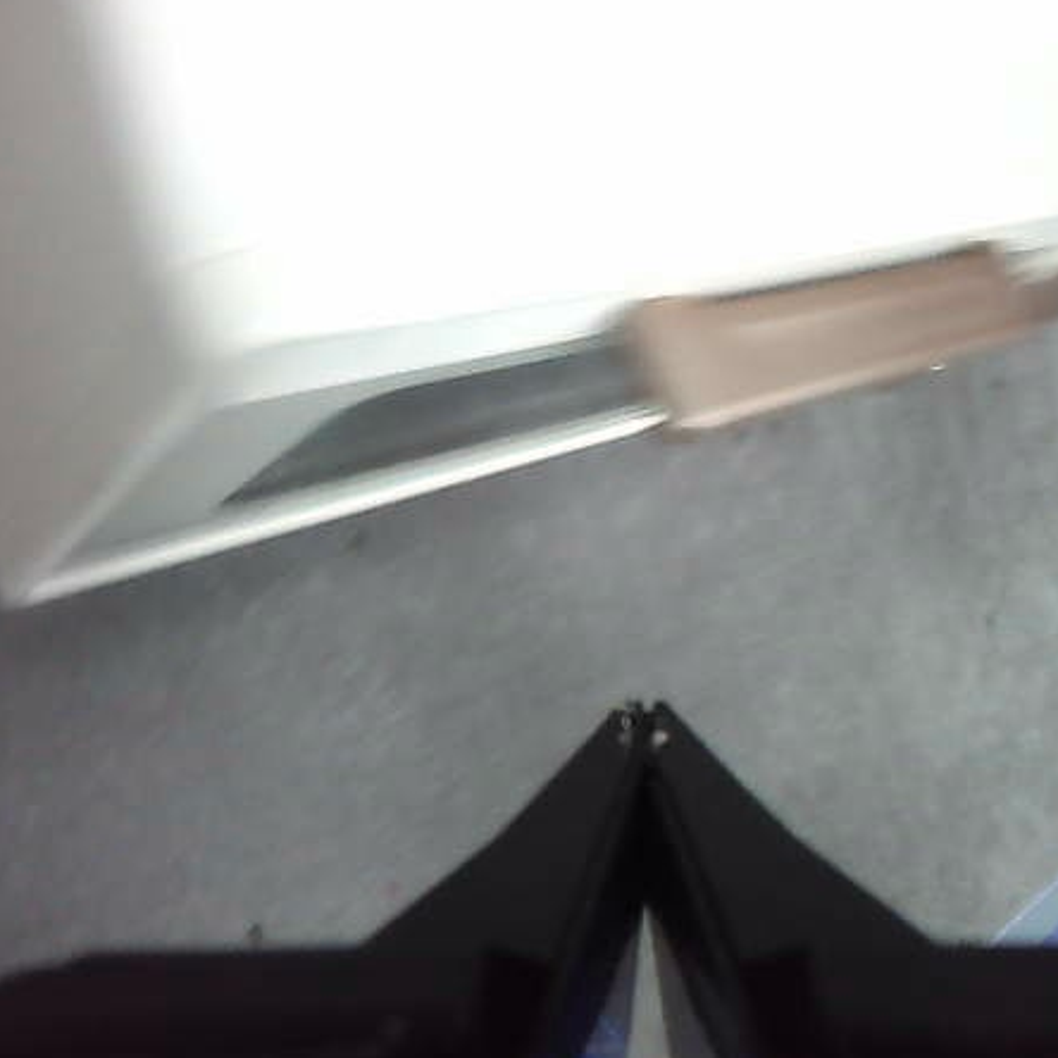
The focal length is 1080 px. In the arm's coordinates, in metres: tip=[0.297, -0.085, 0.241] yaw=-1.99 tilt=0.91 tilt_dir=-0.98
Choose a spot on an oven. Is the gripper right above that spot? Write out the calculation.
Oven: pixel (580, 213)
Spot straight below the gripper: (172, 886)
Offset right in the picture ≈ 0.004 m
Offset up in the picture ≈ 0.097 m
Picture right, in the arm's axes = (cos(yaw), sin(yaw)) = (cos(-1.99), sin(-1.99)) = (-0.407, -0.913)
Picture up, in the arm's axes = (-sin(yaw), cos(yaw)) = (0.913, -0.407)
Move = offset right · picture right + offset up · picture up = 0.004 · (-0.407, -0.913) + 0.097 · (0.913, -0.407) = (0.087, -0.043) m
Goal = tip + move = (0.297, -0.085) + (0.087, -0.043) = (0.384, -0.128) m
Distance to move = √(0.087² + (-0.043)²) = 0.097 m
Lined up (within 0.02 m)? 0.097 ≥ 0.02, so no
